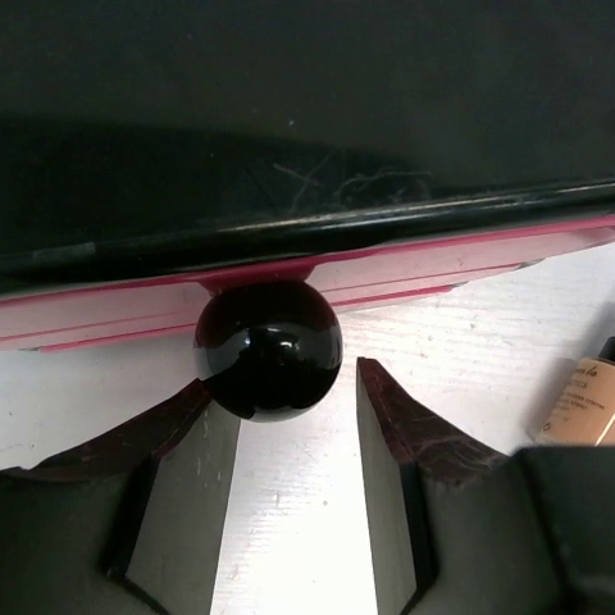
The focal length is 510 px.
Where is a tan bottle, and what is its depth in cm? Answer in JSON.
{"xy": [600, 406], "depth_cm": 24.2}
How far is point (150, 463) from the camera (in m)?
0.07
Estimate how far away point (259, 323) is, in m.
0.10
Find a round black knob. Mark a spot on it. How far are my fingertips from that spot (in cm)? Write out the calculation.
Where the fingertips would meet: pixel (297, 369), depth ≈ 14.9 cm
Round black knob: pixel (267, 338), depth ≈ 10.1 cm
Ahead = object depth - fingertip depth = 10.1 - 14.9 = -4.8 cm
Right of the fingertips ≈ -0.4 cm
Down from the fingertips ≈ -1.1 cm
Total distance = √(ahead² + right² + down²) = √((-4.8)² + (-0.4)² + (-1.1)²) = 4.9 cm
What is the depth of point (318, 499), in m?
0.25
